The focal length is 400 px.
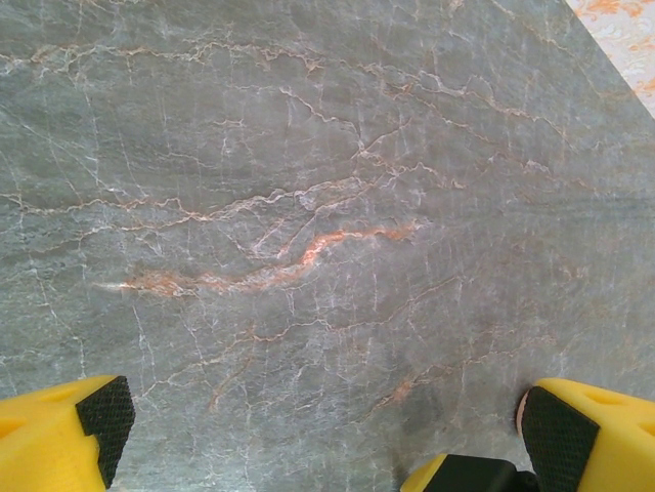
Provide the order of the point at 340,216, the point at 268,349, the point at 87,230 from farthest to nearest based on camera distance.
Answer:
the point at 340,216 > the point at 268,349 > the point at 87,230

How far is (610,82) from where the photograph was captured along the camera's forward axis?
40.3 cm

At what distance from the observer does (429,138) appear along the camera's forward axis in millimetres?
259

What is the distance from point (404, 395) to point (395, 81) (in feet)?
0.639

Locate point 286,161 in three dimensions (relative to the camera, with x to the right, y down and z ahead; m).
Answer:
(-0.018, -0.043, 0.202)

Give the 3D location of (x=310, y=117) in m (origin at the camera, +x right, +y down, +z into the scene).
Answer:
(-0.006, -0.067, 0.208)

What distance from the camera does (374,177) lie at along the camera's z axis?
0.768 feet

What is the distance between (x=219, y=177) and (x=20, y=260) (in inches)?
3.22

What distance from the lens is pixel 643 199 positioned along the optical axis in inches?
18.34

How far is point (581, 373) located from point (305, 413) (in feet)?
1.073

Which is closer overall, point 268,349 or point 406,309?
point 268,349

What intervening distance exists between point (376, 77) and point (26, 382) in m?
0.220

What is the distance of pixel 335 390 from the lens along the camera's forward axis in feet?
0.741

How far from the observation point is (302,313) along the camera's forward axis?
21.2cm

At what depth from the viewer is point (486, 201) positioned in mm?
296

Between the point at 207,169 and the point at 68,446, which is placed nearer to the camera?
the point at 68,446

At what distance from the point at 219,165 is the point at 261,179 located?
0.85 inches

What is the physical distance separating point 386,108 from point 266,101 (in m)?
0.078

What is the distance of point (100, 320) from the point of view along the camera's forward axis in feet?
0.521

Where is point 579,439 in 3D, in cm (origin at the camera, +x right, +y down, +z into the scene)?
(4.8, 3.6, 7.4)

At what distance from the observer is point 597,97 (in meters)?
0.388

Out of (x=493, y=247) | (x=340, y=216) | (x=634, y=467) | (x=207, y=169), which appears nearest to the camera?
(x=634, y=467)

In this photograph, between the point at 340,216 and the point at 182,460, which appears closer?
the point at 182,460
